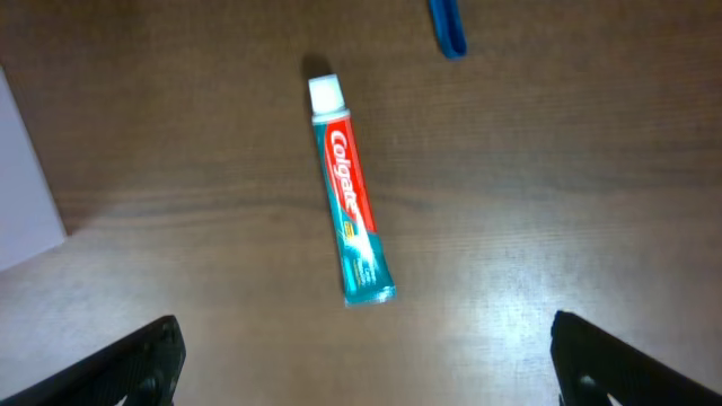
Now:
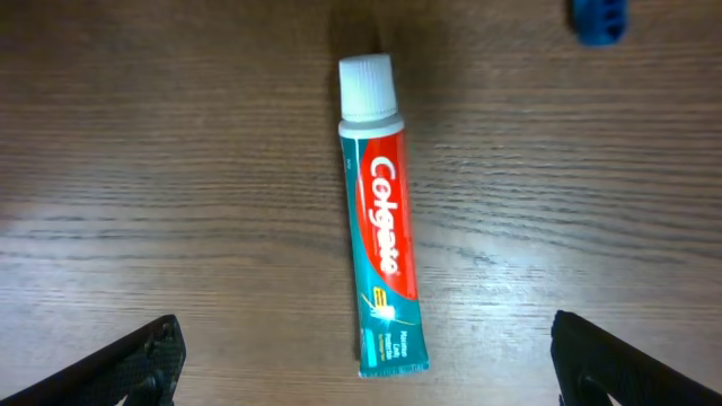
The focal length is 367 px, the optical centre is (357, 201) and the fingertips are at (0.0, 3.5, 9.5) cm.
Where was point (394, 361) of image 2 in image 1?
[368, 286]
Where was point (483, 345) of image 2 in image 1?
[438, 272]
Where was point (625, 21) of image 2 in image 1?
[465, 44]
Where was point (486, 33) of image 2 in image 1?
[394, 59]
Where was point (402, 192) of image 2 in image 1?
[353, 153]
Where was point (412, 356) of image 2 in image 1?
[380, 280]
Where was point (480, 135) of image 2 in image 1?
[402, 118]
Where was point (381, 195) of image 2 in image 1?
[340, 155]
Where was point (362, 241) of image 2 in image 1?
[332, 188]
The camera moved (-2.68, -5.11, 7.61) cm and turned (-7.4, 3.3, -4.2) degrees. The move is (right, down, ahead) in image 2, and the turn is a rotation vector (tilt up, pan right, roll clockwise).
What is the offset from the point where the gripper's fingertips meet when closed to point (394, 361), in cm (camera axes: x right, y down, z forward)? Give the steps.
Match in image 1: (368, 286)
Lens distortion: small
With the camera's turn undone = (368, 286) rotated by (7.4, -3.3, 4.2) degrees = (342, 237)
Shift in y = 237 − 361 = -124 px
Pixels from centre = 237 − 201 = 36 px
Depth = (focal length × move down − pixels from centre × move ahead) / shift = (367 × (-5.11) − 36 × 7.61) / (-124) = (-1875.37 − 273.96) / (-124) = -2149.33 / (-124) = 17.3 cm
Right of the camera = (x − centre x) × depth / focal length = (394 − 357) × 17.3 / 367 = 1.7 cm
Down from the camera = (y − centre y) × depth / focal length = (361 − 201) × 17.3 / 367 = 7.5 cm
From the fingertips = (right, down, depth) − fingertips = (1.7, 7.5, 17.3) − (0.0, 3.5, 9.5) = (1.7, 4.0, 7.8) cm
Would closing now pinch that exact spot? no
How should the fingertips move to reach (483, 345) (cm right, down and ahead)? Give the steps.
Match in image 1: (438, 272)
Lens distortion: small
With the camera's turn undone = (438, 272) rotated by (7.4, -3.3, 4.2) degrees = (411, 228)
Shift in y = 228 − 345 = -117 px
Pixels from centre = 228 − 201 = 27 px
Depth = (focal length × move down − pixels from centre × move ahead) / shift = (367 × (-5.11) − 27 × 7.61) / (-117) = (-1875.37 − 205.47) / (-117) = -2080.84 / (-117) = 17.8 cm
Right of the camera = (x − centre x) × depth / focal length = (483 − 357) × 17.8 / 367 = 6.1 cm
Down from the camera = (y − centre y) × depth / focal length = (345 − 201) × 17.8 / 367 = 7.0 cm
From the fingertips = (right, down, depth) − fingertips = (6.1, 7.0, 17.8) − (0.0, 3.5, 9.5) = (6.1, 3.5, 8.3) cm
Would closing now pinch that exact spot? no
